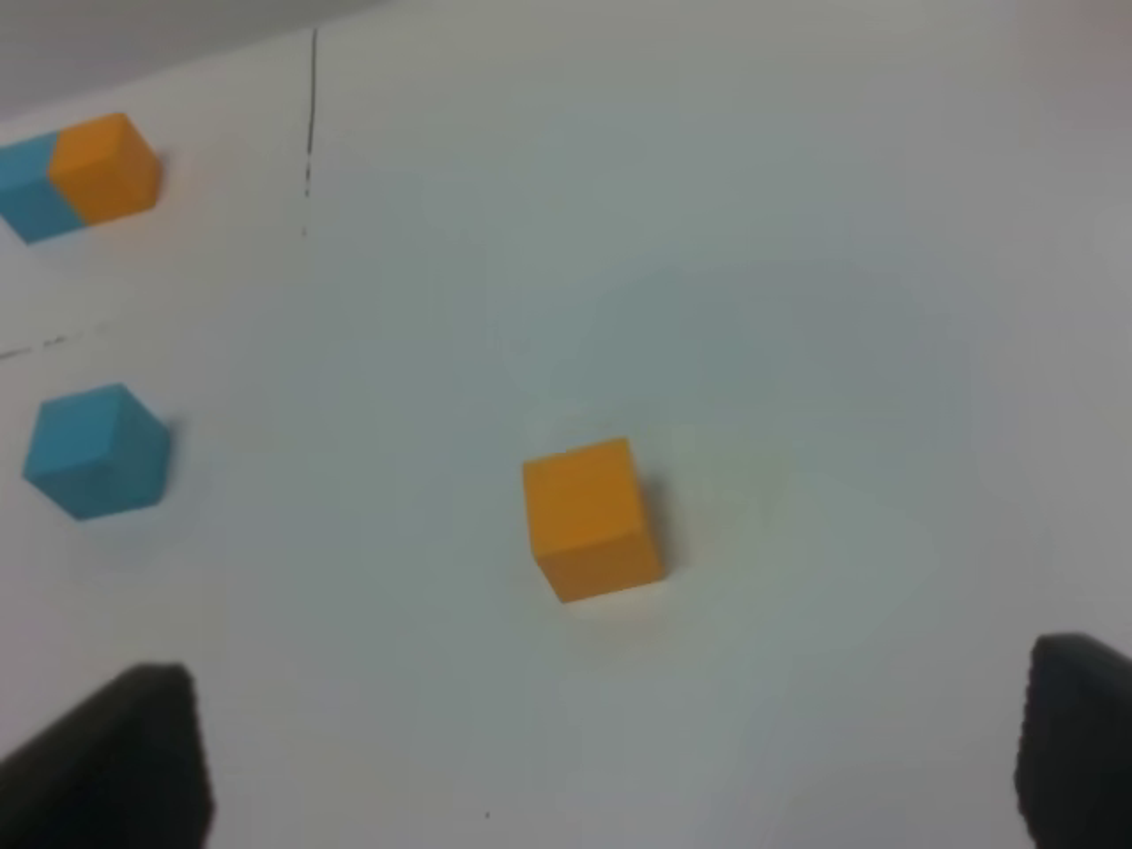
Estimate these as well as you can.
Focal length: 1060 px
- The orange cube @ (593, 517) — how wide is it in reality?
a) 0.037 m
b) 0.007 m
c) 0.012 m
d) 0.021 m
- a)
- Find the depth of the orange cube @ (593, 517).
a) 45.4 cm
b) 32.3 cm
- b)
